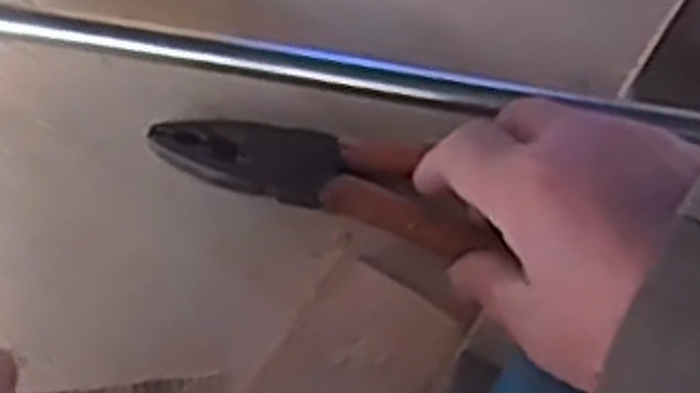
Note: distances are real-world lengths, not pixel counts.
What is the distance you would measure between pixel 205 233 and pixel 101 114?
70mm

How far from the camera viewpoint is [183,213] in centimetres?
48.5

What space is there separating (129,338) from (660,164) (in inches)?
8.27

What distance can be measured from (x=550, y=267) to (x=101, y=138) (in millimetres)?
208

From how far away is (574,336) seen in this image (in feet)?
1.25

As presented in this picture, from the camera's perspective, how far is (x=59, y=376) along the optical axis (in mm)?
455

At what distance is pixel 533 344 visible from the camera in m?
0.40

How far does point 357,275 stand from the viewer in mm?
453

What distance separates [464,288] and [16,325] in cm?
17.4

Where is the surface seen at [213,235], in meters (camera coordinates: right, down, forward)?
(-0.055, 0.016, 0.482)

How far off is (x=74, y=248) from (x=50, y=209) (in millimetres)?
20

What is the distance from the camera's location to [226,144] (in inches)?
18.94

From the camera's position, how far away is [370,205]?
47.0cm

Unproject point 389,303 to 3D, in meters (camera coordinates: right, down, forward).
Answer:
(0.015, 0.040, 0.450)

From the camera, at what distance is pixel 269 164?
0.47 metres

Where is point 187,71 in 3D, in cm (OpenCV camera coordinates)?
(-6.8, -5.2, 50.7)

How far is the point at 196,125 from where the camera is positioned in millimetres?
486
